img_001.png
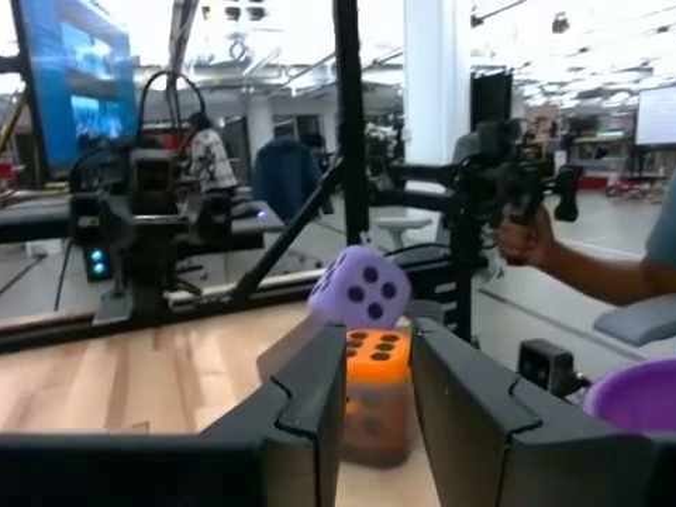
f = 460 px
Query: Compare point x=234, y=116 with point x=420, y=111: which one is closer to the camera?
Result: point x=420, y=111
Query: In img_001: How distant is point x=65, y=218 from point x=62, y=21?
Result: about 45 centimetres
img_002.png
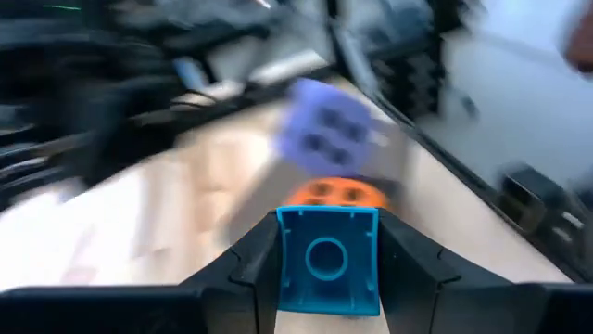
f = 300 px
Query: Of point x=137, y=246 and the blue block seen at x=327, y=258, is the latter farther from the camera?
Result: no
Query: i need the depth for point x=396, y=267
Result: about 8 centimetres
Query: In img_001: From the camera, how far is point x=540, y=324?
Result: about 272 centimetres
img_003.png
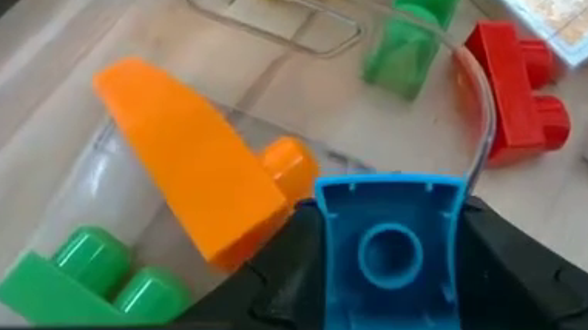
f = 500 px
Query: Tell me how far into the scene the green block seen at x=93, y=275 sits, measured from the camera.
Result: about 20 centimetres
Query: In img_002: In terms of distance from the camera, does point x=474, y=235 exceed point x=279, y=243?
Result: yes
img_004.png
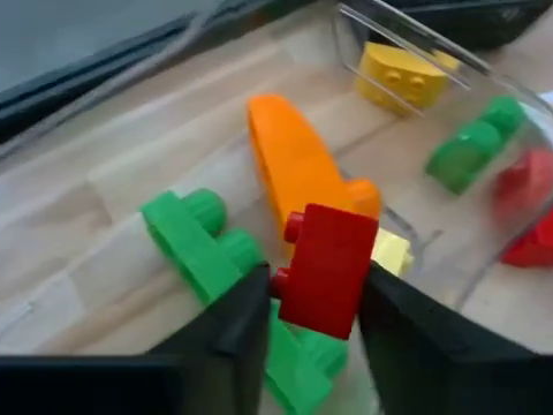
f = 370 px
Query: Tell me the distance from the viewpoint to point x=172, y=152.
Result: about 25 centimetres
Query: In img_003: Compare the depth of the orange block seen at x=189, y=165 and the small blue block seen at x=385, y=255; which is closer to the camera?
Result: the small blue block
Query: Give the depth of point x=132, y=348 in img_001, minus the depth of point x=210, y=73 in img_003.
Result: 38 centimetres
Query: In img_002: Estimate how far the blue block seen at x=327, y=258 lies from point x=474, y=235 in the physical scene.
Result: about 26 centimetres
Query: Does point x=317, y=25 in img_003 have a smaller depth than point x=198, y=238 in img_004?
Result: no
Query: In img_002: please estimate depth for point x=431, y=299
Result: about 6 centimetres
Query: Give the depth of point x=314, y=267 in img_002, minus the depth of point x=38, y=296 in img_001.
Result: -323 centimetres
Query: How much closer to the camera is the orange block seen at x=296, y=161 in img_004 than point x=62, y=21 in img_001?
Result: 82 centimetres
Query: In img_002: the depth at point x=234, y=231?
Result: about 28 centimetres
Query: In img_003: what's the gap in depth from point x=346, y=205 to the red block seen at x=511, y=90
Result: about 11 centimetres
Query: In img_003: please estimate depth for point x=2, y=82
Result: about 26 centimetres
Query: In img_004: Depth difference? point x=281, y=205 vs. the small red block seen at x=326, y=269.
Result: about 11 centimetres
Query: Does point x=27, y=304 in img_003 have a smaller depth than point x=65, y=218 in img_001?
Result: yes
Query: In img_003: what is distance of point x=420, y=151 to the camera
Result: about 24 centimetres
